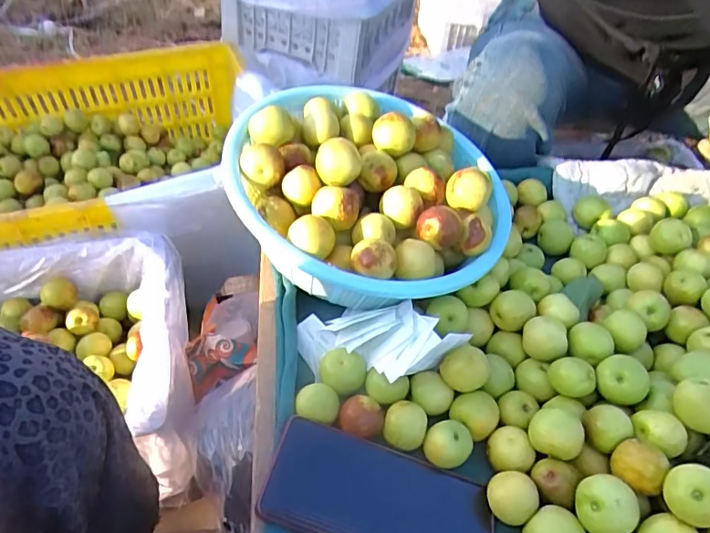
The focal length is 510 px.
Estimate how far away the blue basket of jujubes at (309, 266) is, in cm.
49.3
